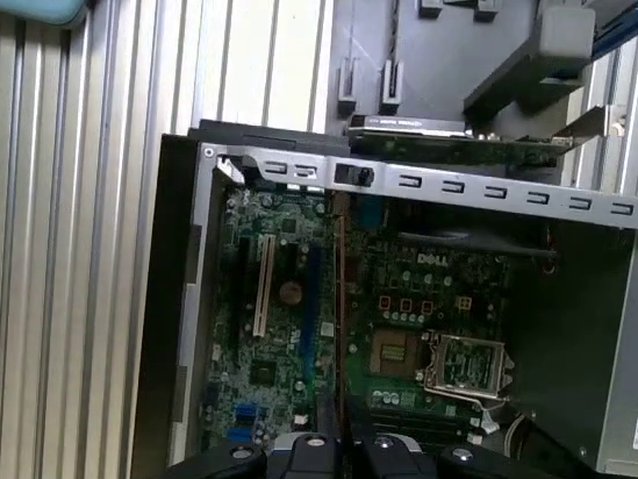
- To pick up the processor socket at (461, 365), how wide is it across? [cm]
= 6.0
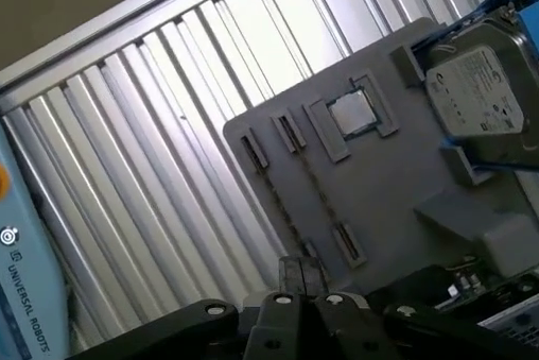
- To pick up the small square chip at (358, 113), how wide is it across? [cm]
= 3.2
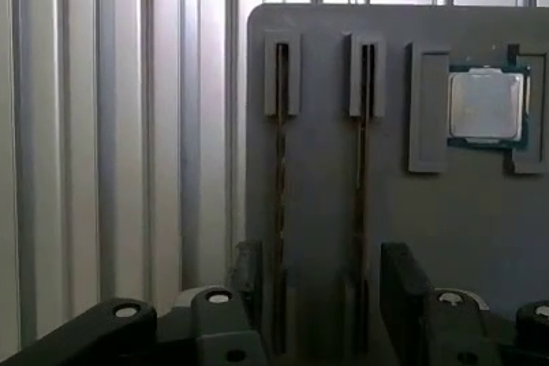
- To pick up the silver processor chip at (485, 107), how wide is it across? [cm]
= 3.1
